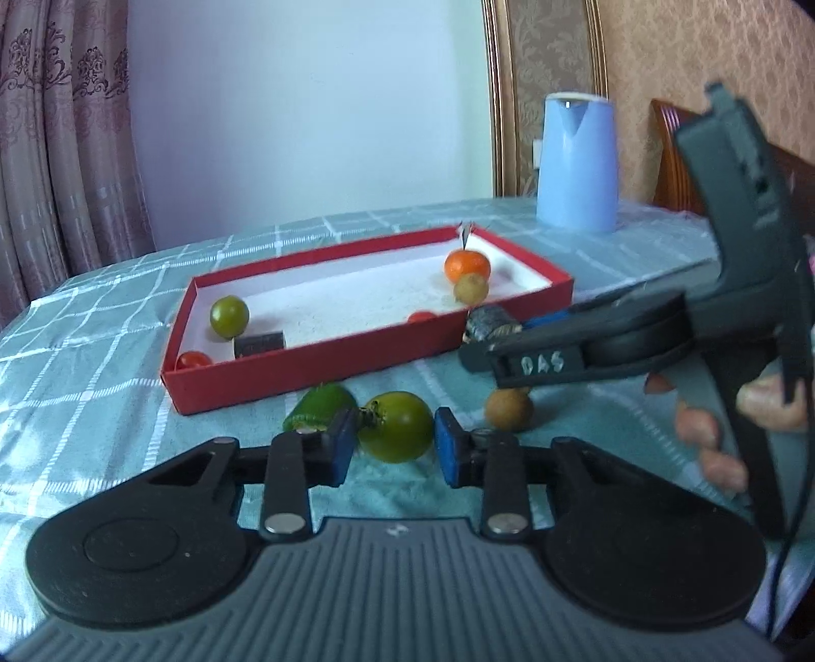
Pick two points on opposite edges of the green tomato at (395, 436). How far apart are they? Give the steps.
Physical size: about 3.0 cm
Edges: (395, 391), (395, 463)
Apparent size = 463 - 391 = 72 px
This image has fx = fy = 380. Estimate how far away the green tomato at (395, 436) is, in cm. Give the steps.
Distance = focal length * physical size / apparent size = 380 * 3.0 / 72 = 15.8 cm
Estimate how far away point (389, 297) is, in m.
0.35
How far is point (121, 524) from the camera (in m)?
0.05
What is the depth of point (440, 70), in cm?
99.0
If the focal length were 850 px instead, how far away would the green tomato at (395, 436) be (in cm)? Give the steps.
Distance = focal length * physical size / apparent size = 850 * 3.0 / 72 = 35.4 cm
